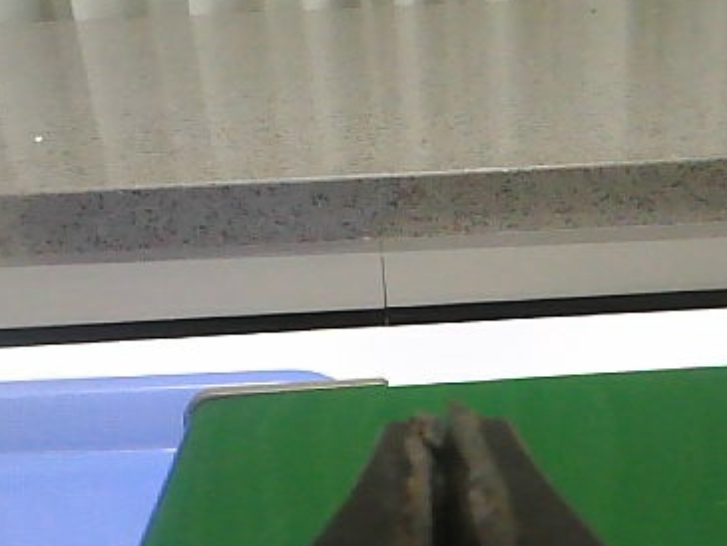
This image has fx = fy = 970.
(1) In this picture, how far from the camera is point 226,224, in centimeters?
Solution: 56.9 cm.
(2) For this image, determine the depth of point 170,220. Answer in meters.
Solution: 0.570 m.
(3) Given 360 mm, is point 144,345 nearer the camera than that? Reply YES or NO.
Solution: NO.
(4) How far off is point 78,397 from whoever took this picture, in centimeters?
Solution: 48.1 cm.
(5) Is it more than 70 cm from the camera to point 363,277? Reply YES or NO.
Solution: NO.
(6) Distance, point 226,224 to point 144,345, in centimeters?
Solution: 9.0 cm.
